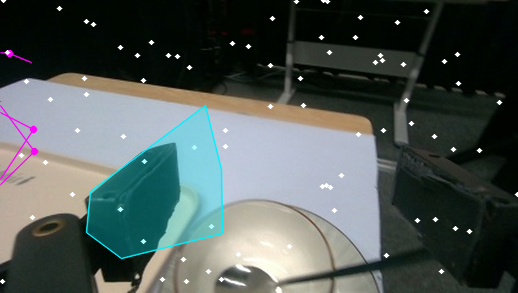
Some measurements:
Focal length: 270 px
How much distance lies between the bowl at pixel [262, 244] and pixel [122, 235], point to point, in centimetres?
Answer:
They're about 17.7 centimetres apart.
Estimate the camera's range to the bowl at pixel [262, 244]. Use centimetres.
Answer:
Looks like 22.5 centimetres.
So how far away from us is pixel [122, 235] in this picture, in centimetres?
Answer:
Maybe 6.4 centimetres.
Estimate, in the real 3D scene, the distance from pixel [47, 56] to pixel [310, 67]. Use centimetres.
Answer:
Around 167.9 centimetres.
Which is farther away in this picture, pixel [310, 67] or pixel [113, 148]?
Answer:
I think pixel [310, 67].
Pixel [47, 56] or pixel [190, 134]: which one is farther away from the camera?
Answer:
The more distant is pixel [47, 56].
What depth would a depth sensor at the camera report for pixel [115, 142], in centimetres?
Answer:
Close to 43.4 centimetres.
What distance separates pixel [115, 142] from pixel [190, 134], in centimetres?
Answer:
Just about 12.0 centimetres.
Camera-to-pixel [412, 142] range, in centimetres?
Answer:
Estimated at 148.8 centimetres.
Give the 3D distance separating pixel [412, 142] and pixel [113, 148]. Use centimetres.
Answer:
About 152.9 centimetres apart.
